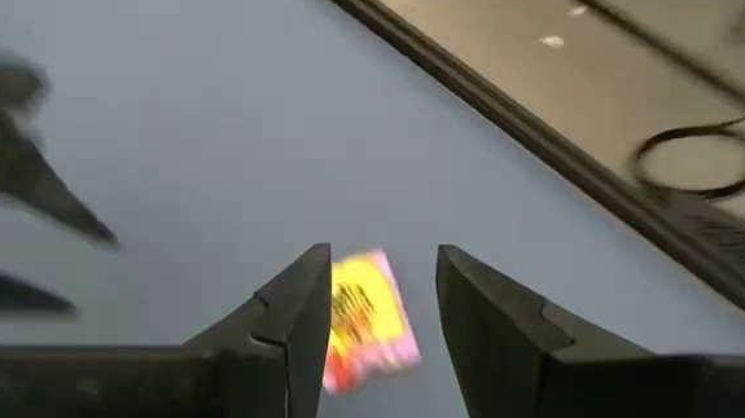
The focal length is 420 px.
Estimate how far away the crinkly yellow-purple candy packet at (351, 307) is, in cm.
30.8
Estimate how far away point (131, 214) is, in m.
0.346
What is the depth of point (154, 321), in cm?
31.9
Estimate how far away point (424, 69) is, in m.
0.395
